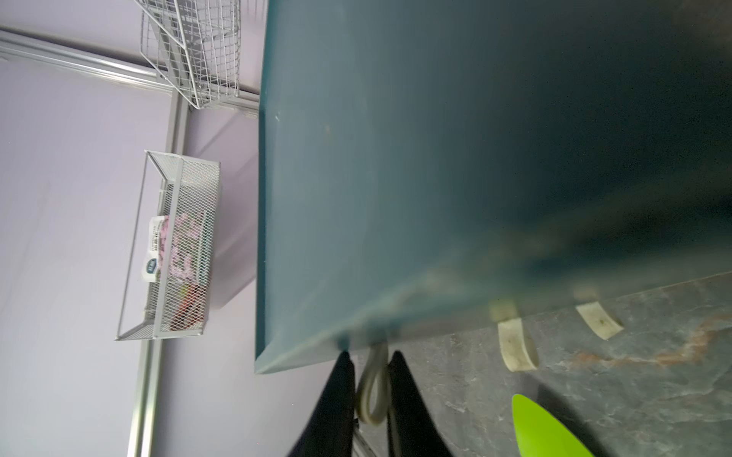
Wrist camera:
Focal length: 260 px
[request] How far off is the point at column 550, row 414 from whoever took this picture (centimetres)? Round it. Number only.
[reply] 20
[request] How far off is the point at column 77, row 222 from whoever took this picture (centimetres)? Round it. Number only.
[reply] 49
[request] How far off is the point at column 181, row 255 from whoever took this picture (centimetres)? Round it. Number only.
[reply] 43
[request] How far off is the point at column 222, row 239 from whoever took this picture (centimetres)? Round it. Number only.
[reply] 57
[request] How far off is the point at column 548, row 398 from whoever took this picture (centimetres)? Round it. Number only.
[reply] 21
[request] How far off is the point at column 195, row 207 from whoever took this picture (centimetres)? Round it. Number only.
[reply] 46
